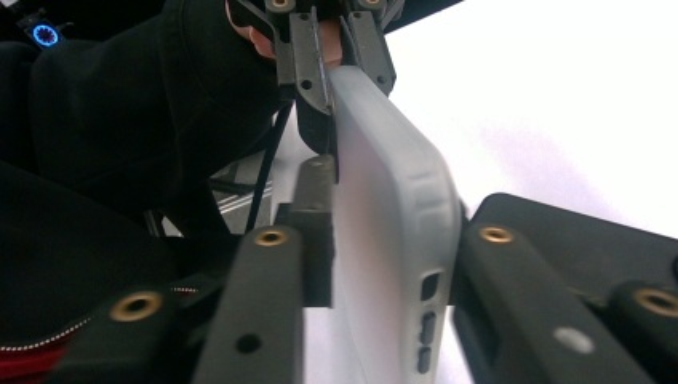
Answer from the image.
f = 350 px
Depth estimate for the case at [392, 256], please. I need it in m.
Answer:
0.08
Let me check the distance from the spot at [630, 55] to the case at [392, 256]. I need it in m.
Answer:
0.33
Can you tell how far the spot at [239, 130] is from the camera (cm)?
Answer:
29
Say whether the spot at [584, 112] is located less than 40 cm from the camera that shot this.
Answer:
yes
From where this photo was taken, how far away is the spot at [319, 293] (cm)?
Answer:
8
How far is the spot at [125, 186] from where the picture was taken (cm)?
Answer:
31
